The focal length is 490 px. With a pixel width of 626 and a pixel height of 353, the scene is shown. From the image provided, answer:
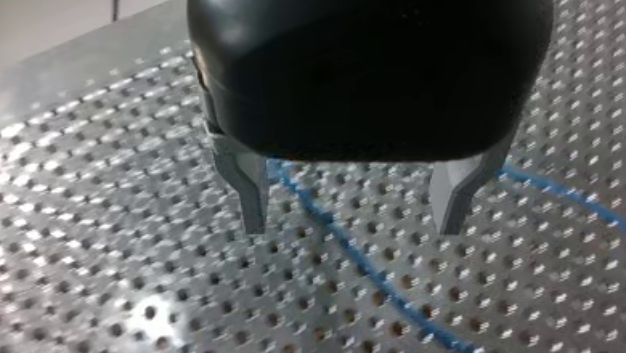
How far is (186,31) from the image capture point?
388 millimetres

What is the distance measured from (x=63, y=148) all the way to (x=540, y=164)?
0.323 meters

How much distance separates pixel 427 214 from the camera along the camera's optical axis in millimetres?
309

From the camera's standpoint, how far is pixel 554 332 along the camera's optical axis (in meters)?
0.273

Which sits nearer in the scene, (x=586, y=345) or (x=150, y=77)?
(x=586, y=345)

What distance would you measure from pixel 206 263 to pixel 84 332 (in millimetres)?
77

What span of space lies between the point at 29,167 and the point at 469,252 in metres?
0.294

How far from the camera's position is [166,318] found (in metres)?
0.282

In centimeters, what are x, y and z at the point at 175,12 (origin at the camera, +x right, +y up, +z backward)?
(-11.0, 13.1, -39.8)

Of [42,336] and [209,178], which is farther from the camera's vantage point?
[209,178]

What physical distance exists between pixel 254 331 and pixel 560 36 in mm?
312

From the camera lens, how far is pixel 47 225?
311 millimetres

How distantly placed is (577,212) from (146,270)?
27.0cm

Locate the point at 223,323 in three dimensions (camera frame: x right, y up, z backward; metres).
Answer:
(-0.051, -0.085, -0.280)

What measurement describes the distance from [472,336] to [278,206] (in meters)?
0.140

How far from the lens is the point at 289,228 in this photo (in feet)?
1.005

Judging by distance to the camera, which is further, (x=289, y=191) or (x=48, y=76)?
(x=48, y=76)

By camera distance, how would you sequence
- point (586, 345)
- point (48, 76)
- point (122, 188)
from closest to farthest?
point (586, 345) < point (122, 188) < point (48, 76)

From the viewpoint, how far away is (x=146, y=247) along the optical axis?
303 millimetres

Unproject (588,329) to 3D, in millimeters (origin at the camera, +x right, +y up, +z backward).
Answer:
(157, -87, -274)

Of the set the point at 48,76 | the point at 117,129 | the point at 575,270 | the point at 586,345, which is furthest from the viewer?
the point at 48,76

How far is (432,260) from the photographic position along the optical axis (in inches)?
11.59

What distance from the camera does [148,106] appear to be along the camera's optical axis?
1.161 ft
